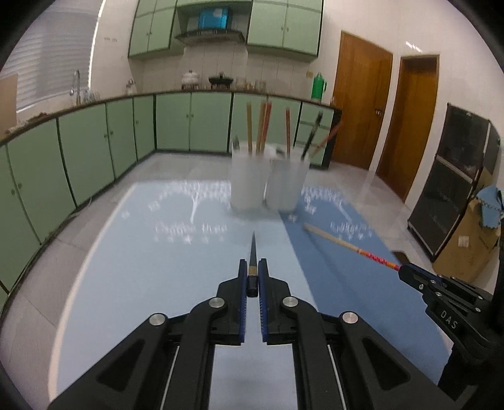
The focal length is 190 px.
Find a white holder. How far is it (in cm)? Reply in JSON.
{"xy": [287, 175], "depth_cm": 36.0}
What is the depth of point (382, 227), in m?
1.361
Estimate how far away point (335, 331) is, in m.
0.061
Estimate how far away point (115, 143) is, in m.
1.317
